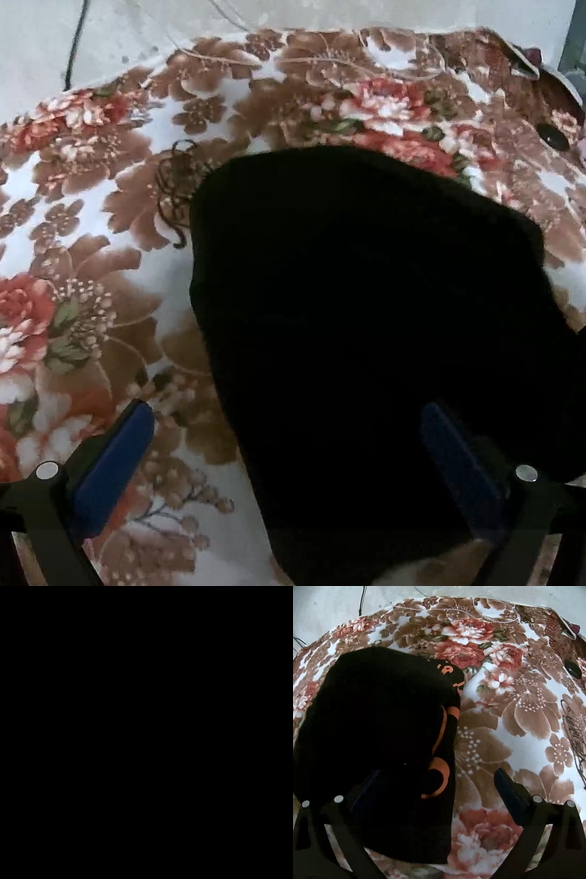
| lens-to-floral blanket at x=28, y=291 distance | 28.7 cm. |
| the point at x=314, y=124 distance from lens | 43.9 cm. |
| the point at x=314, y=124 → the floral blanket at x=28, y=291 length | 43.6 cm. |
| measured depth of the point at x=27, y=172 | 39.8 cm. |
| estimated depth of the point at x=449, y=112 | 47.7 cm. |
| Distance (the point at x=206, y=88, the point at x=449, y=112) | 42.0 cm. |
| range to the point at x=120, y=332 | 26.6 cm. |
